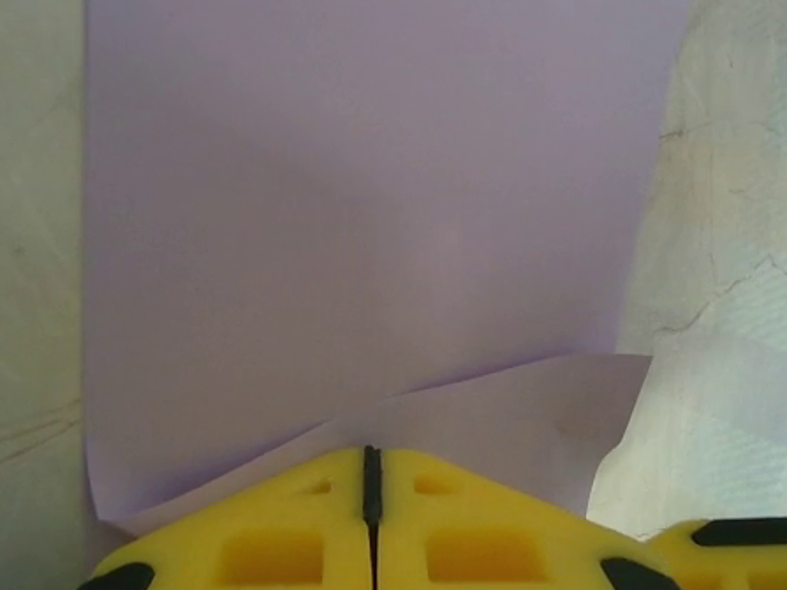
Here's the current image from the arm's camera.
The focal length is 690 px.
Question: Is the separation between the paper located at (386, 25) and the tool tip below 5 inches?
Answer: Yes.

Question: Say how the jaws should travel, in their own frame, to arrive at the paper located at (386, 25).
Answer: Right: 0.1 inches, up: 2.3 inches, forward: 0.5 inches.

